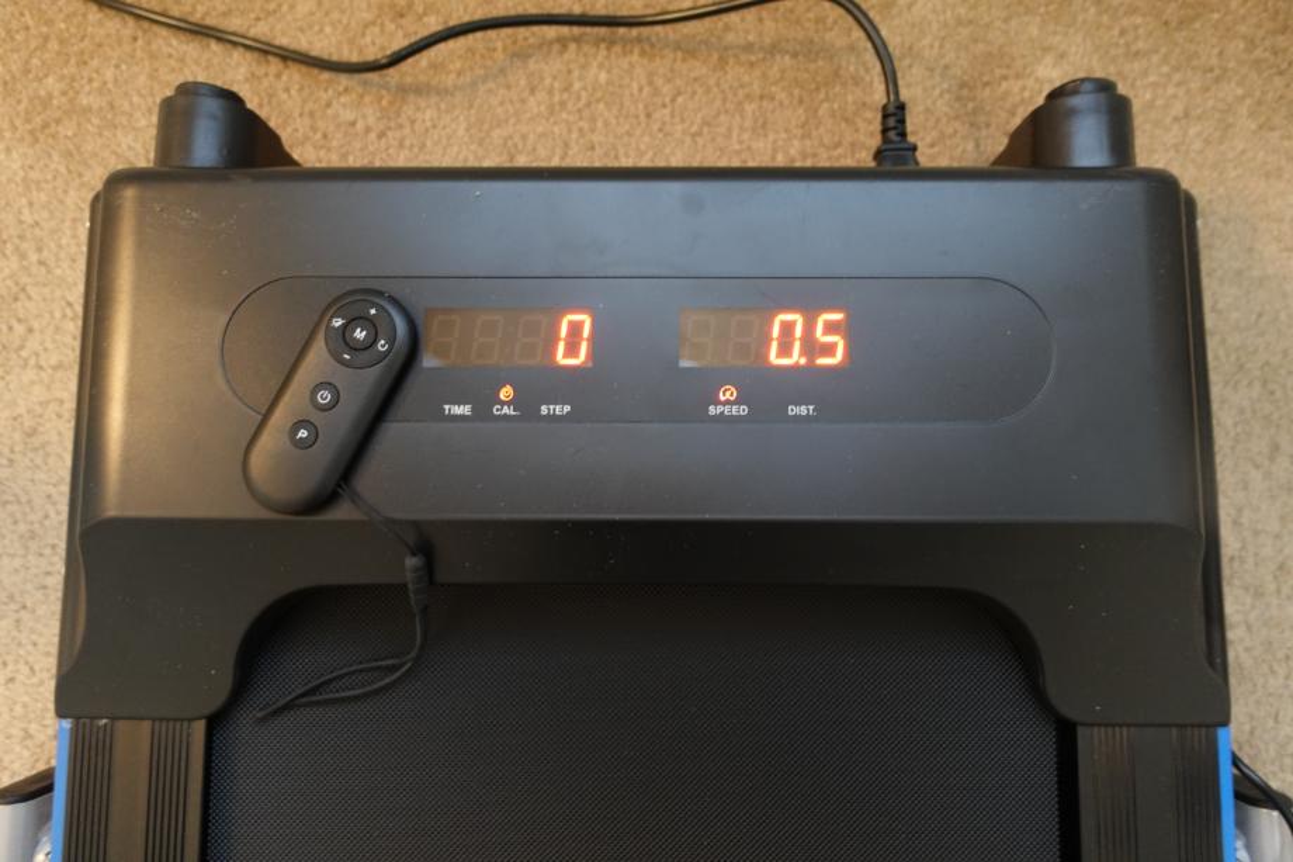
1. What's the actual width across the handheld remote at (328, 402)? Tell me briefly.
1.7 inches, roughly.
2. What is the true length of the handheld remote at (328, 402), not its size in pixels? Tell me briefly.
Roughly 4.3 inches.
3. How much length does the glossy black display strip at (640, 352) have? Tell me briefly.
Somewhere around 14.8 inches.
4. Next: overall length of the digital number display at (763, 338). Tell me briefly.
Somewhere around 3.1 inches.
